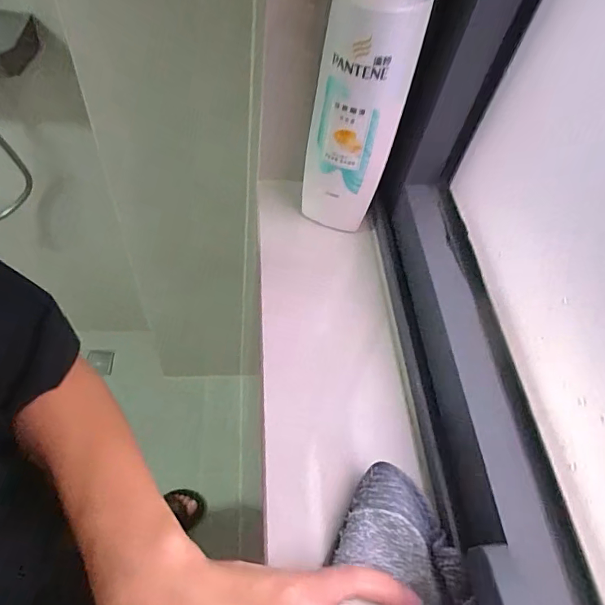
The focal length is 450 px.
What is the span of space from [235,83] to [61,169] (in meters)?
0.587

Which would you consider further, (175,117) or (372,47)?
(175,117)

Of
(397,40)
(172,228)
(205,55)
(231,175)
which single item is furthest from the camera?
(172,228)

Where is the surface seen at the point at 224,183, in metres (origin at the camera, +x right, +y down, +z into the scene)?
(-0.184, -0.279, 1.042)

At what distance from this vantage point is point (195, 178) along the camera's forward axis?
1.047m

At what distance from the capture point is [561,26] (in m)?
0.265

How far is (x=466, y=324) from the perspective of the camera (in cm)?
32.3

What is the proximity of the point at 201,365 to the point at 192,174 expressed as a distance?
2.233 feet

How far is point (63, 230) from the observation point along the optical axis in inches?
45.95

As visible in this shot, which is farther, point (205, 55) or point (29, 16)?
point (29, 16)

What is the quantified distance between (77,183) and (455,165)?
1011mm

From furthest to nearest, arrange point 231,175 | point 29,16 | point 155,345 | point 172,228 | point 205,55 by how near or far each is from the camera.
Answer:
point 155,345 > point 172,228 > point 231,175 > point 29,16 > point 205,55

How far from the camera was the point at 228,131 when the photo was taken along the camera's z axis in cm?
88.6

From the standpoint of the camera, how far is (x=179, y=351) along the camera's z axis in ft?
4.696

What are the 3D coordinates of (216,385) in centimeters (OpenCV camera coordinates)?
(-29.5, 27.9, 152.4)

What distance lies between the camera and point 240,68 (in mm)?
666

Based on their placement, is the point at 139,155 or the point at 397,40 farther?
the point at 139,155

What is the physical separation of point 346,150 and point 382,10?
4.06 inches

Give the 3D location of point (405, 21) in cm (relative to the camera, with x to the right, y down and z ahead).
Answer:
(6.0, -16.5, 26.6)

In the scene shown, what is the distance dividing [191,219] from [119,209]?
18.6 cm

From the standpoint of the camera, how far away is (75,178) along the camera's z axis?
1.080m

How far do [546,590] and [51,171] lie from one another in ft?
3.938

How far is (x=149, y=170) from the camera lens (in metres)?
1.058
